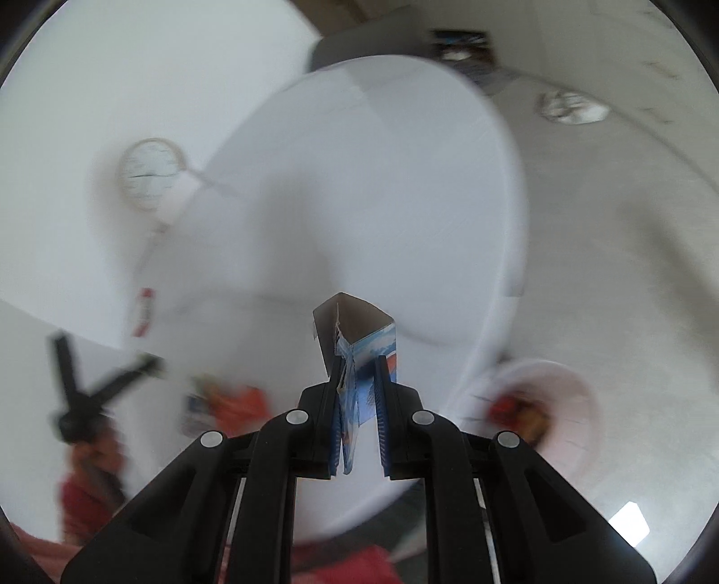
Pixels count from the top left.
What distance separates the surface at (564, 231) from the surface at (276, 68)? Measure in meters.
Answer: Roughly 1.185 m in a straight line.
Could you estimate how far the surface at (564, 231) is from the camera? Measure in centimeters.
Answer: Depth: 81.6 cm.
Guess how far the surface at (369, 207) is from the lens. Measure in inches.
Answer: The camera is 12.3 in from the surface at (369, 207).
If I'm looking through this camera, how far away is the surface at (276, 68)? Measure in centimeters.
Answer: The depth is 66.8 cm.
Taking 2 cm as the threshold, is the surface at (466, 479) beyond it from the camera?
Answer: Yes.
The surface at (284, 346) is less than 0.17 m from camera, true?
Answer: No.
